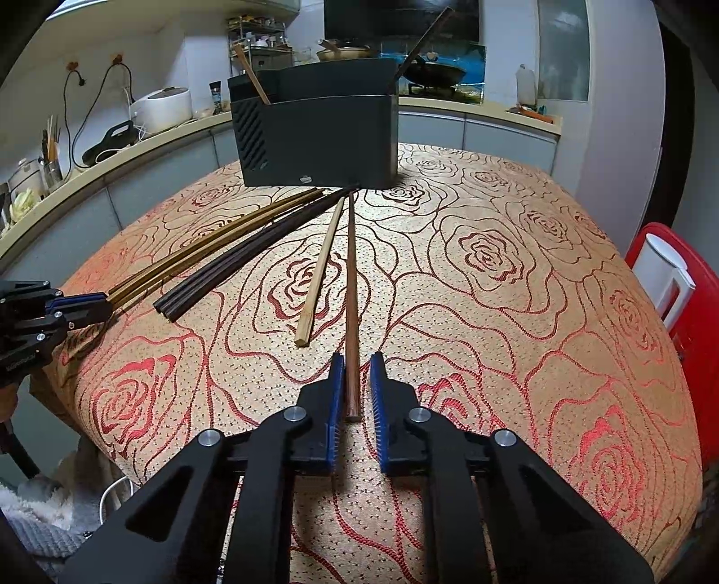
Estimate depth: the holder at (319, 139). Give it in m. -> 0.283 meters from the camera.
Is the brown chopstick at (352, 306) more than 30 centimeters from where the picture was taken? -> no
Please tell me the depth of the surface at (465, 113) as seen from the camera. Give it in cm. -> Somewhere near 82.7 centimeters.
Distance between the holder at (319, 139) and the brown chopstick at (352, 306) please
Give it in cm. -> roughly 22.5 centimeters
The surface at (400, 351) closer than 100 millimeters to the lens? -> no
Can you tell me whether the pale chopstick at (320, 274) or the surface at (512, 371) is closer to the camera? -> the surface at (512, 371)
